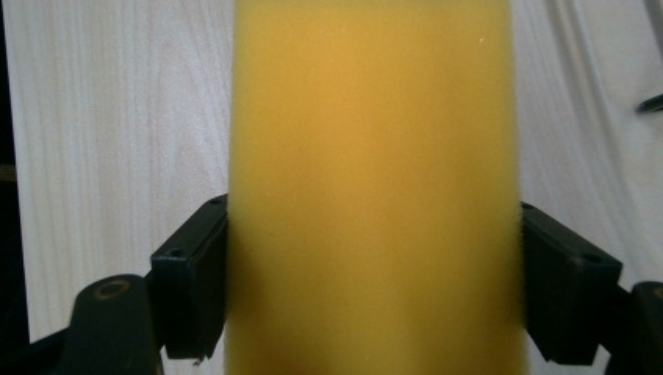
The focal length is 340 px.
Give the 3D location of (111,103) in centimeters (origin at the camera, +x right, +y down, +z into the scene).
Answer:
(-8.8, -3.4, 13.6)

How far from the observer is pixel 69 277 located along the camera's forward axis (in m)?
0.129

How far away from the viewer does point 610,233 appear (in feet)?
0.395

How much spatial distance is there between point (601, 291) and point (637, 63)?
111 millimetres

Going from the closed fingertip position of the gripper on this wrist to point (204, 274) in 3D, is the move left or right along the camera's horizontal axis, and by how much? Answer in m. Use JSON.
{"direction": "left", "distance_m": 0.035}

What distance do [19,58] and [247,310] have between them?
5.89 inches

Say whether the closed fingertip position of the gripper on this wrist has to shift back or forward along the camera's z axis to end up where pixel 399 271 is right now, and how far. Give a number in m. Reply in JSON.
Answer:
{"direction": "back", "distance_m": 0.039}

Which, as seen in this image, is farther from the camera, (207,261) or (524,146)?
(524,146)

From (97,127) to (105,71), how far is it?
0.078 ft

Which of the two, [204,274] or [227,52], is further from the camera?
[227,52]

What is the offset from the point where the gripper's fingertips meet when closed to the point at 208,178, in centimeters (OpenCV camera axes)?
(-5.6, -1.0, 1.8)

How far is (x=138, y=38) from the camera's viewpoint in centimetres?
13.9

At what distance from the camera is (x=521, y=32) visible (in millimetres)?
130

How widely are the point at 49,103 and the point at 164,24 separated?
0.057 meters

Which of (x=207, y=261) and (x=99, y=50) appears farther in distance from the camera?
(x=99, y=50)

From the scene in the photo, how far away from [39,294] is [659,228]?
229 millimetres

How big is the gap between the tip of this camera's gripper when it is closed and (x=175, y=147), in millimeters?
76

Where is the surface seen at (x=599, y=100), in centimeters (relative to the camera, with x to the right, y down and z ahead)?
(10.0, -3.2, 12.6)

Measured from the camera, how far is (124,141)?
0.439 ft

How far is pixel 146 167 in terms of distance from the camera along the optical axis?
0.132 meters

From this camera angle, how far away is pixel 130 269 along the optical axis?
12.8 cm

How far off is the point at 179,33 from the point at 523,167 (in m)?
0.145

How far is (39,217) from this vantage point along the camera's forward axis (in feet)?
0.432

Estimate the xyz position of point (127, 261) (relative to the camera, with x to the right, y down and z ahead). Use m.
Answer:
(-0.077, 0.028, 0.128)

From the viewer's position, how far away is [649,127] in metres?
0.124
